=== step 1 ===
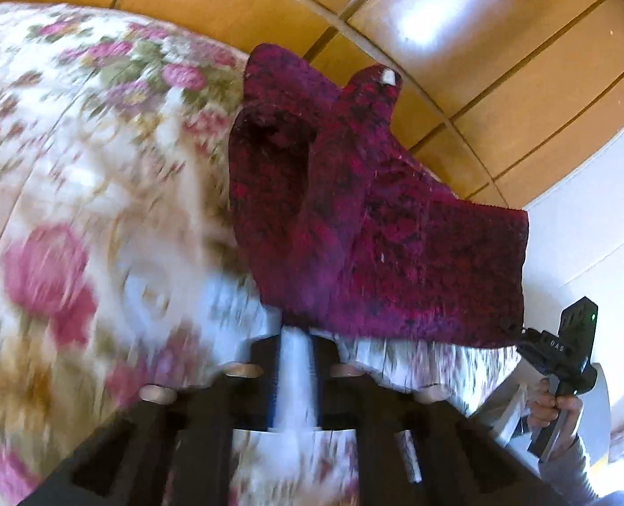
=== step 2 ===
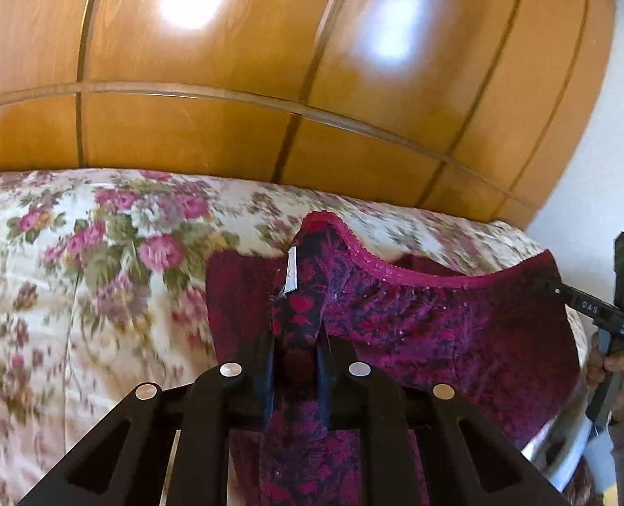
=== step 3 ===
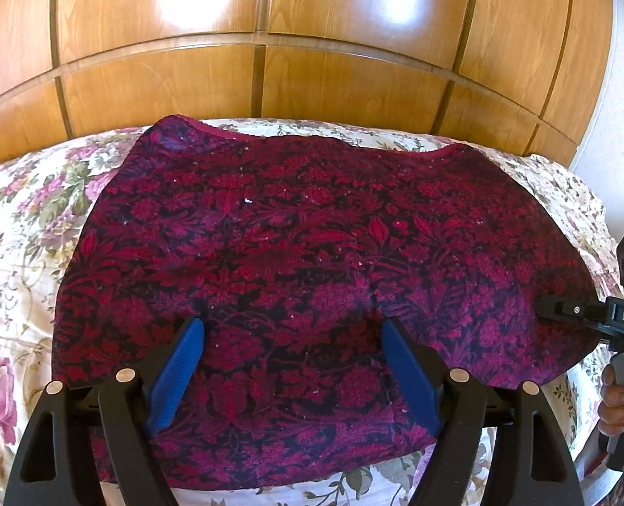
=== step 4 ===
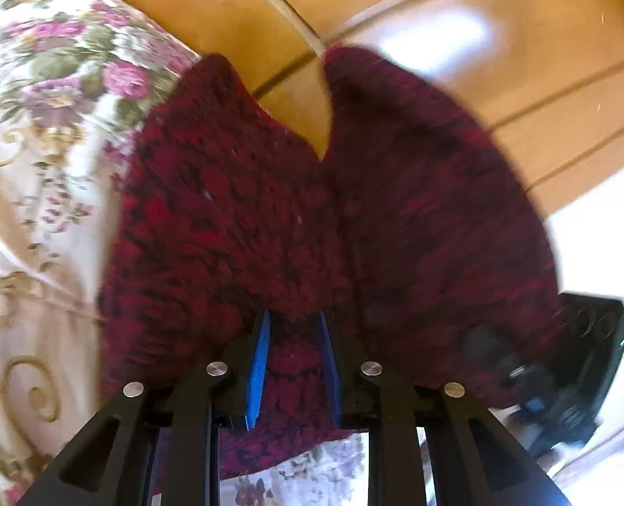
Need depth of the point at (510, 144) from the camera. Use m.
0.591m
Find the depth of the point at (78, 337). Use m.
0.091m
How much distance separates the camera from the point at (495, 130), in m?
0.546m
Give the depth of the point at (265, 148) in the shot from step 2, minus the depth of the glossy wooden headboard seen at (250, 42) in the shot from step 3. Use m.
0.130m
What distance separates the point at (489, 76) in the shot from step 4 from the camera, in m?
0.411m
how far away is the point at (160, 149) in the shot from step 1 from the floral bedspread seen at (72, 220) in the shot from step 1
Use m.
0.094m
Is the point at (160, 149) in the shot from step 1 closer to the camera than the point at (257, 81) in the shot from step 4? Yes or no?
yes
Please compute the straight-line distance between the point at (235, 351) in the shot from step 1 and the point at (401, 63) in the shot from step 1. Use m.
0.600m
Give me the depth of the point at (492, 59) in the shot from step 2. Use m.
0.406m
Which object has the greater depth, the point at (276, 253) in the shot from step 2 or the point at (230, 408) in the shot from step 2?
the point at (276, 253) in the shot from step 2
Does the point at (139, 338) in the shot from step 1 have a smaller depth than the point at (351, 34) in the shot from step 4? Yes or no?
yes
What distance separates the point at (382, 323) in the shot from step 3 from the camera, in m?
0.109m
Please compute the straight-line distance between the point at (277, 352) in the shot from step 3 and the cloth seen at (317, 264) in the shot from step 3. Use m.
0.044m
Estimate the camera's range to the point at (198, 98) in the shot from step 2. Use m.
0.371m
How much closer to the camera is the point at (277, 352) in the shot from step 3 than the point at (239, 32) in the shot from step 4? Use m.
0.216m
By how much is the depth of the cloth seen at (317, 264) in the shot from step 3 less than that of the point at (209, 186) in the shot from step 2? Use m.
0.285m
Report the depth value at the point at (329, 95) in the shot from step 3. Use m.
0.444m
